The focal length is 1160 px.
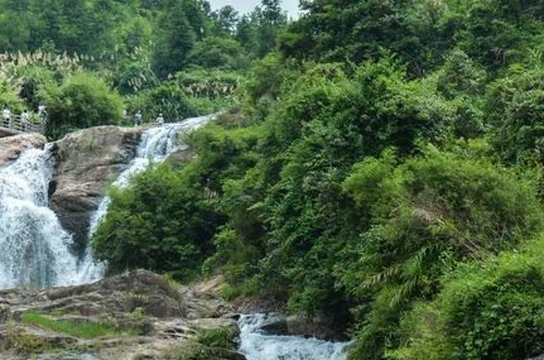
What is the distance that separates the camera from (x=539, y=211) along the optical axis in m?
18.1

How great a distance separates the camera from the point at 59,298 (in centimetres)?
2712

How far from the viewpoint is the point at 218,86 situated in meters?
63.8

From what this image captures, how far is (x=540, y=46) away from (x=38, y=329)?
15.9m

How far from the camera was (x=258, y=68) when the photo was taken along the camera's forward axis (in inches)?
1546

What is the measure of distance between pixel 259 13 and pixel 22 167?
39.5 meters

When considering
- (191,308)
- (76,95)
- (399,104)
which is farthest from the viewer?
(76,95)

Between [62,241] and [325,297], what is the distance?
15.2m

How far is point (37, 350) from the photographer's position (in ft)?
78.8

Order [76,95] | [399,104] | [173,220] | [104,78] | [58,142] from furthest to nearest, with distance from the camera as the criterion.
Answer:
[104,78] → [76,95] → [58,142] → [173,220] → [399,104]

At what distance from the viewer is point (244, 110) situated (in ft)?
127

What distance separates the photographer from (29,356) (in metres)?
23.6

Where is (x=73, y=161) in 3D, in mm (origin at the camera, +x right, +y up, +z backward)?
(-6966, 665, -40522)

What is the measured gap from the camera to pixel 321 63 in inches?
1356

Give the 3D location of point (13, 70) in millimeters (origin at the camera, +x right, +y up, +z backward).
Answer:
(-13615, 5763, -60890)

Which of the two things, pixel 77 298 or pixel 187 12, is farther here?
pixel 187 12

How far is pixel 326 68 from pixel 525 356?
66.8 ft

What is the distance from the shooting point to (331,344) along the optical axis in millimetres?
23736

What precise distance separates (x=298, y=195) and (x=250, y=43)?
154 feet

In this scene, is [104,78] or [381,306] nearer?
[381,306]

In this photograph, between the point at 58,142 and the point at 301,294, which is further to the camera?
the point at 58,142

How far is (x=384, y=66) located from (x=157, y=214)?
37.1 ft

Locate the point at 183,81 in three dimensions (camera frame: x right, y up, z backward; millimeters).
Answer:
(-5026, 5556, -65996)
